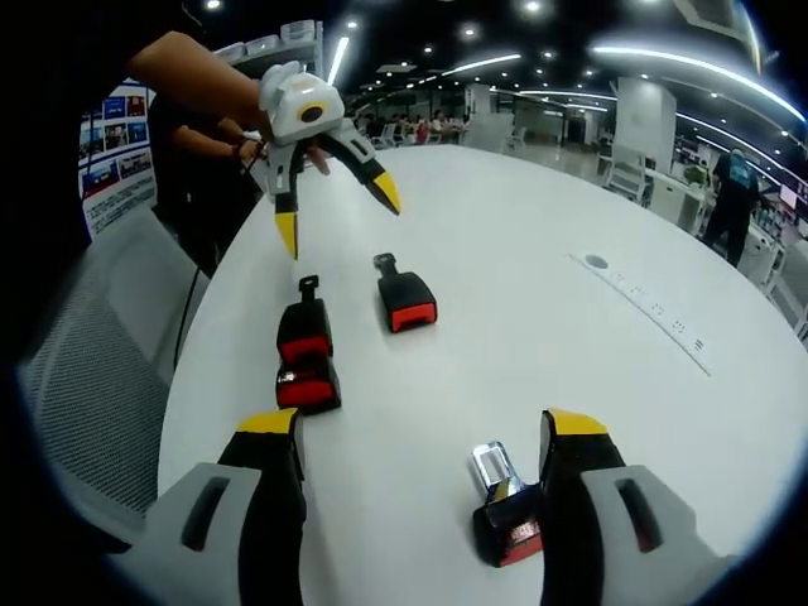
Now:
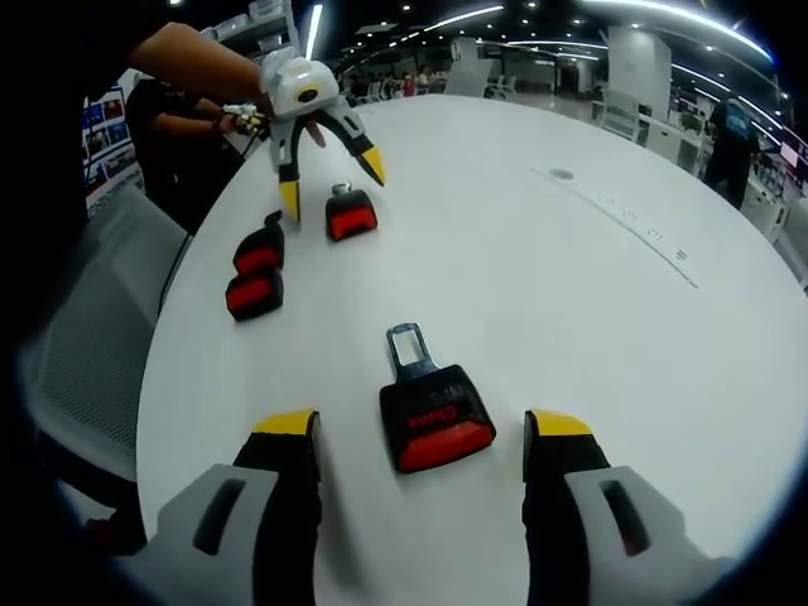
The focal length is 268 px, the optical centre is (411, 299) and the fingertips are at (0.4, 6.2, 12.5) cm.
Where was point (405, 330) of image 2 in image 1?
[488, 448]
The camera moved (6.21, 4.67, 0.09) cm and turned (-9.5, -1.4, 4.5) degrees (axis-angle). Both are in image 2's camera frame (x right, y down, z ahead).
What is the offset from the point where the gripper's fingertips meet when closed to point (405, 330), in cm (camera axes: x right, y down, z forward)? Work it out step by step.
In image 1: (488, 448)
Lens distortion: too large to triangulate
Estimated depth ~ 17.6 cm
Right of the camera = (x - centre x) * depth / focal length = (405 - 411) * 17.6 / 268 = -0.4 cm
Down from the camera = (y - centre y) * depth / focal length = (330 - 299) * 17.6 / 268 = 2.0 cm
From the fingertips = (right, down, depth) - fingertips = (-0.4, 2.0, 17.6) - (0.4, 6.2, 12.5) = (-0.8, -4.2, 5.1) cm
Would the fingertips close on that exact spot? no
